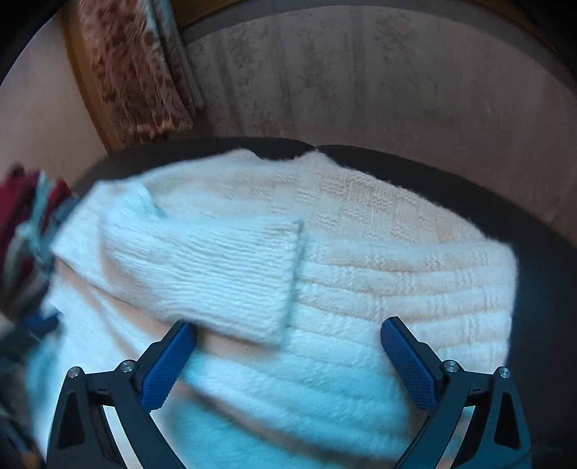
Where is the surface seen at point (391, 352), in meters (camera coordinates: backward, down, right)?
(-0.095, 0.054, 0.054)

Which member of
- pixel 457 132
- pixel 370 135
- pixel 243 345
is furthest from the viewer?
pixel 370 135

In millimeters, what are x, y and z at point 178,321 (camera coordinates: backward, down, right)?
(-108, 42, -61)

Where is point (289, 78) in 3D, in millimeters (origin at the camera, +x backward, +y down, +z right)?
(-388, -375, 5)

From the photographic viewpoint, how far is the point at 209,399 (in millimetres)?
94

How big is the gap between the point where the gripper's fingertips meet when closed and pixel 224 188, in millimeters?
143

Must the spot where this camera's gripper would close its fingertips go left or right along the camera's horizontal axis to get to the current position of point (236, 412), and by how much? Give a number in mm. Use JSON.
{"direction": "left", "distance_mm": 27}

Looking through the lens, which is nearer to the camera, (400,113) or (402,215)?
(402,215)

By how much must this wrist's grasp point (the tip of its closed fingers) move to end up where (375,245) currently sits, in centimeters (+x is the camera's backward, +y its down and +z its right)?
(-1.7, -3.8, 6.1)

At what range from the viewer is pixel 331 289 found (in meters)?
0.13

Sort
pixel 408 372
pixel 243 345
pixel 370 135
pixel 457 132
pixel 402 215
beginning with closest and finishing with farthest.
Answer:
pixel 408 372 < pixel 243 345 < pixel 402 215 < pixel 457 132 < pixel 370 135

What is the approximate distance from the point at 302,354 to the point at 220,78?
0.64 metres

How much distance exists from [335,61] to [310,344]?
47.6 centimetres

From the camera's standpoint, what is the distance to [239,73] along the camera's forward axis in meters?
0.42

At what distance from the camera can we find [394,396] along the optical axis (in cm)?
8.4

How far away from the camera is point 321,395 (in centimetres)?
9.2

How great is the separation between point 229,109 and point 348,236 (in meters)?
0.56

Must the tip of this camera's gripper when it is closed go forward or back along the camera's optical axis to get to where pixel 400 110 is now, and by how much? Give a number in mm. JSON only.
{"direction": "forward", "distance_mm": 203}

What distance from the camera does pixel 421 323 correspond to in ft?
0.35

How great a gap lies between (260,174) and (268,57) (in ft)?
1.26

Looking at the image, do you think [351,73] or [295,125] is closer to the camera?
[351,73]

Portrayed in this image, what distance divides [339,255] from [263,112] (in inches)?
19.63

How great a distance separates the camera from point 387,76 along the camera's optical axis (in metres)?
0.29

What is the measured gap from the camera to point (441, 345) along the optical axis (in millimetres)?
95

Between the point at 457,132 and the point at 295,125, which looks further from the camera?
the point at 295,125

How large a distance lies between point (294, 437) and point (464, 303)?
0.422ft

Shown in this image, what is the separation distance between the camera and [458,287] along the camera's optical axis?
0.12m
